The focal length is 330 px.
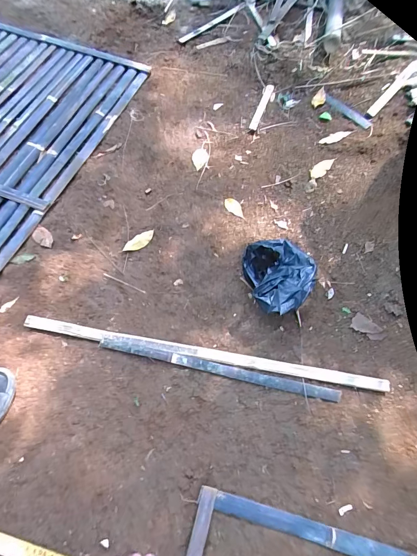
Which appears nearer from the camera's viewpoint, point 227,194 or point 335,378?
point 335,378

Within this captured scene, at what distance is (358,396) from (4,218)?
1077 mm

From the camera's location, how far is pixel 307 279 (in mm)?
830

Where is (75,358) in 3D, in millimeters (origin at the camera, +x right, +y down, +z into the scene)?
(-333, 202, 839)

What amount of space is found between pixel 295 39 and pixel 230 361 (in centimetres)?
131.6

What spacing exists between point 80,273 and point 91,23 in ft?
3.92

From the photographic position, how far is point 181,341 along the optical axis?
0.85 meters

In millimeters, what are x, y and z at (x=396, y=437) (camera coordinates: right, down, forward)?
(430, 366, 767)

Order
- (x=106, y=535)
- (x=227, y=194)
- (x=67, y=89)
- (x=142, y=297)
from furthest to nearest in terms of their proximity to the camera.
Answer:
(x=67, y=89) → (x=227, y=194) → (x=142, y=297) → (x=106, y=535)

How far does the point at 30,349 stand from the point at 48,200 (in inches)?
17.67

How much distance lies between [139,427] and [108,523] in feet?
0.63

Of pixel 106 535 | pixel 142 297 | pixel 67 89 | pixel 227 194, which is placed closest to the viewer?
pixel 106 535

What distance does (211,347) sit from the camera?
83.8cm

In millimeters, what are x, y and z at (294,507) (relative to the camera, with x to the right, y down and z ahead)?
(182, 489, 712)

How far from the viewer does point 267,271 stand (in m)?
0.84

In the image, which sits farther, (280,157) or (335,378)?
(280,157)

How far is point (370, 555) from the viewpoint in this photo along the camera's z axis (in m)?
0.67

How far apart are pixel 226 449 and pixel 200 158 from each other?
85.7 centimetres

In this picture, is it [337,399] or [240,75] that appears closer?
[337,399]

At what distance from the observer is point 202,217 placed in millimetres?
1005

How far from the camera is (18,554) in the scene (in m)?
0.37

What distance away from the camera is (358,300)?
89.1 cm

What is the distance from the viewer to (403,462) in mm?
750
